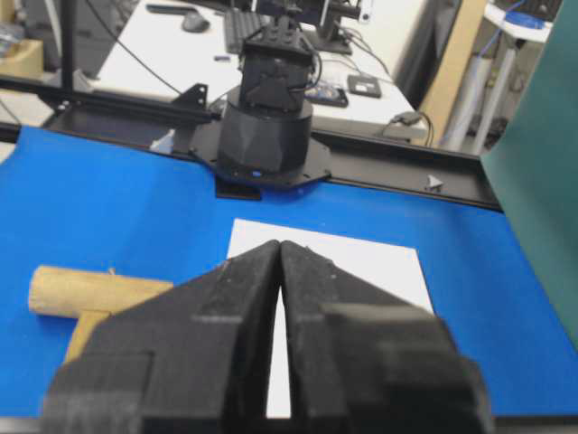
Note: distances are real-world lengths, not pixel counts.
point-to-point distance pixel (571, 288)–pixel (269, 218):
32 centimeters
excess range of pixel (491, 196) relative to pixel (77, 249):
23 centimeters
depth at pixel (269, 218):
67 centimeters
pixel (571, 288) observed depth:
59 centimeters
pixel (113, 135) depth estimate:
79 centimeters
